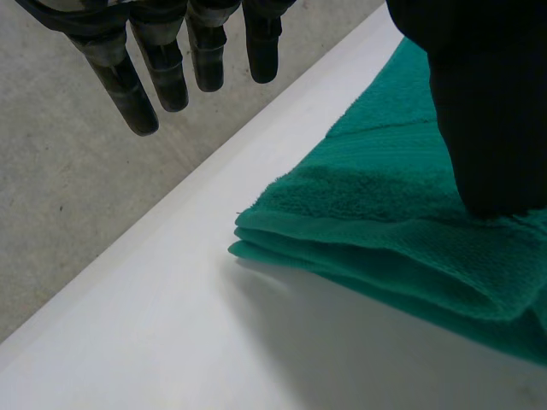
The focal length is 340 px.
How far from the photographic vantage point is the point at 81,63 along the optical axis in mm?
537

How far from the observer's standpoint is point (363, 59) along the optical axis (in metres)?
0.546

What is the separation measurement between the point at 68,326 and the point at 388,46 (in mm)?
586

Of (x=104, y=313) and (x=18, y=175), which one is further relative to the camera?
(x=18, y=175)

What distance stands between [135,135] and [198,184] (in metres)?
0.167

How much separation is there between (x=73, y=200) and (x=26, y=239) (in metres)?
0.093

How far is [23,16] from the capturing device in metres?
0.497

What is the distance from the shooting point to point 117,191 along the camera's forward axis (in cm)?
58.7

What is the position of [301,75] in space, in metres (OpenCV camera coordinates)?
(0.058, -0.286, 0.722)

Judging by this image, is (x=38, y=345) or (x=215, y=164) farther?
(x=215, y=164)

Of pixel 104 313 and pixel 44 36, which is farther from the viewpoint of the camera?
pixel 44 36

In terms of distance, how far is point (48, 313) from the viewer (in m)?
0.486

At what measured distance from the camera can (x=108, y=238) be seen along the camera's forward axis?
0.589 metres

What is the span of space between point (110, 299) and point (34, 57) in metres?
0.407

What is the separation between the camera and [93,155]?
1.845ft

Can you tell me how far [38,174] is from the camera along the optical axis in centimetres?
53.1

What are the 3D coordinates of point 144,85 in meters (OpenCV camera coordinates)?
(-0.226, -0.213, 0.582)

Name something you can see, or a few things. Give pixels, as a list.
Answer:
- towel (385, 214)
